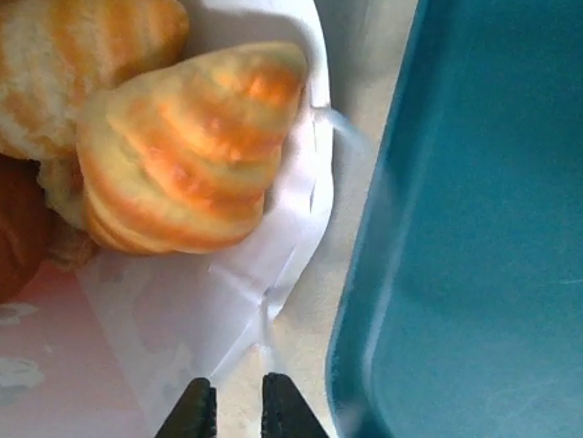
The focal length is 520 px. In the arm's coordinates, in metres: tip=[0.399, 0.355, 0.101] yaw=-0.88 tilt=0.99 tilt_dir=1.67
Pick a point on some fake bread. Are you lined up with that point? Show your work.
Fake bread: at (191, 151)
Spot straight below the gripper: (467, 339)
Offset right in the image ≈ -0.049 m
Offset up in the image ≈ 0.054 m
Image right, in the arm's axes = (cos(yaw), sin(yaw)) = (cos(-0.88), sin(-0.88)) = (0.637, -0.771)
Image up, in the arm's axes = (-sin(yaw), cos(yaw)) = (0.771, 0.637)
Move = offset right × image right + offset up × image up = -0.049 × (0.637, -0.771) + 0.054 × (0.771, 0.637) = (0.010, 0.072) m
Goal = tip + move = (0.399, 0.355) + (0.010, 0.072) = (0.409, 0.427) m
Distance to move = √(0.010² + 0.072²) = 0.073 m
Lined up (within 0.02 m)? 0.073 ≥ 0.02, so no
